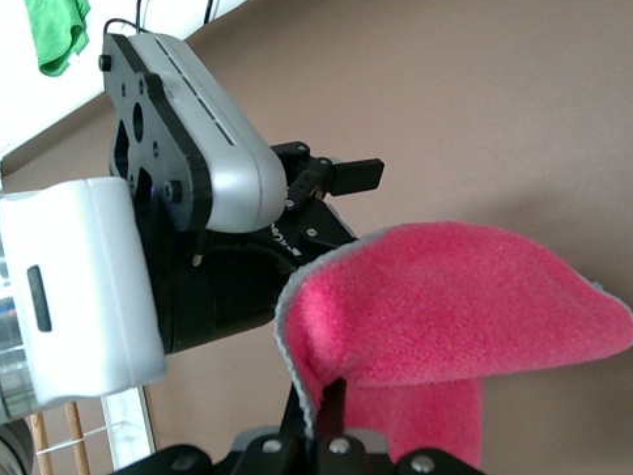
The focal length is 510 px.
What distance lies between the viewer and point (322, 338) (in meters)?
0.162

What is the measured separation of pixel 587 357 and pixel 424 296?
0.273ft

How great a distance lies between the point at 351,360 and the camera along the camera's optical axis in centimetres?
16.4

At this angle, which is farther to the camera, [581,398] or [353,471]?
[581,398]

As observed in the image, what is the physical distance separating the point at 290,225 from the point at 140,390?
0.744m

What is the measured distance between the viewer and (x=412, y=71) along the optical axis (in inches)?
21.40

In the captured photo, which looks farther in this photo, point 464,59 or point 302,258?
point 464,59

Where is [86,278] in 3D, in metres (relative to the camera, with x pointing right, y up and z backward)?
(-0.071, -0.013, -0.164)

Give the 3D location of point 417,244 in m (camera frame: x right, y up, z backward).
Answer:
(0.041, -0.003, -0.200)

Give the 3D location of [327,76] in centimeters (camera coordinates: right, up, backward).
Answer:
(1.4, 19.7, -61.4)

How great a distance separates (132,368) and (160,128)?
83 millimetres

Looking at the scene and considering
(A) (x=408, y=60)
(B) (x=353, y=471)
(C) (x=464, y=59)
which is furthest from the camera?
(A) (x=408, y=60)

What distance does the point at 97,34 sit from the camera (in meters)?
0.922

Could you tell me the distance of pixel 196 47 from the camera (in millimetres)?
758

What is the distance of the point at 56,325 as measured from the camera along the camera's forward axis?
6.58 inches

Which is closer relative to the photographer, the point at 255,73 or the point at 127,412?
the point at 255,73

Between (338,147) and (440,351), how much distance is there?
0.457 m

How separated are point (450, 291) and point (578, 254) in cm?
31.5

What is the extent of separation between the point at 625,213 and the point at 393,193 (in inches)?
9.25

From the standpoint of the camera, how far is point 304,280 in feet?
0.552

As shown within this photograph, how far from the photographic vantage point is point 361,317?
0.566 feet

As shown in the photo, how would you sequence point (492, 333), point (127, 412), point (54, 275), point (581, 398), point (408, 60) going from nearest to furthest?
point (54, 275), point (492, 333), point (581, 398), point (408, 60), point (127, 412)

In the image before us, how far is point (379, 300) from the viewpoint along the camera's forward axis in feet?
0.587
